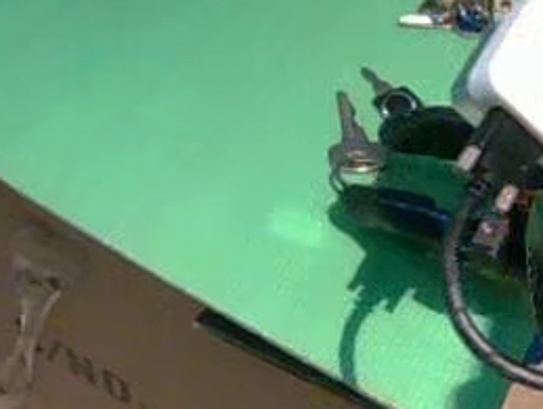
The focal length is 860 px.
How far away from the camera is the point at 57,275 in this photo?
49.3 centimetres

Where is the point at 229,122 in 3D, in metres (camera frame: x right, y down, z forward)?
(-0.020, -0.039, 0.406)

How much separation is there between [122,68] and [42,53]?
0.042m

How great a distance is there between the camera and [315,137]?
1.332 ft

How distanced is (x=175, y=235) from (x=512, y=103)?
16.4 cm

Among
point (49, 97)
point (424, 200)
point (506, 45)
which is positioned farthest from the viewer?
point (49, 97)

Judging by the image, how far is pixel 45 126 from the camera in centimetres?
39.5

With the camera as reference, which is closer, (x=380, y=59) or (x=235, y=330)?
(x=235, y=330)

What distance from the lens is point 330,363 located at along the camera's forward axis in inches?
13.44

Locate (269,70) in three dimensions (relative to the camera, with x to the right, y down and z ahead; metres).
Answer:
(-0.001, -0.067, 0.430)

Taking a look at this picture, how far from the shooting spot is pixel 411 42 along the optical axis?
45.2 cm

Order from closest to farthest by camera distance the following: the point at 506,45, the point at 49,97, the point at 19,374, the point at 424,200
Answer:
the point at 506,45
the point at 424,200
the point at 49,97
the point at 19,374

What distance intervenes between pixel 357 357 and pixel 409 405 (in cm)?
2.6

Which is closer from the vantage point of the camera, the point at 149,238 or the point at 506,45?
the point at 506,45

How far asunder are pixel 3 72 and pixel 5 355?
1.263 feet

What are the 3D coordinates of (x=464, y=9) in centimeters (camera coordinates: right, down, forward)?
(10.2, -10.4, 45.9)

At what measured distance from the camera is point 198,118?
406 millimetres

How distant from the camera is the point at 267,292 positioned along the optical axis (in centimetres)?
35.6

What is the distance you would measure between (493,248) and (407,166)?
0.059m

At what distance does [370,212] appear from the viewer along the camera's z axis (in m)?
0.359

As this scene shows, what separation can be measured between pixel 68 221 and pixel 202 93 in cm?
9.7

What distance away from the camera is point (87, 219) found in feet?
1.207

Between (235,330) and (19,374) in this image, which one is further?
(19,374)
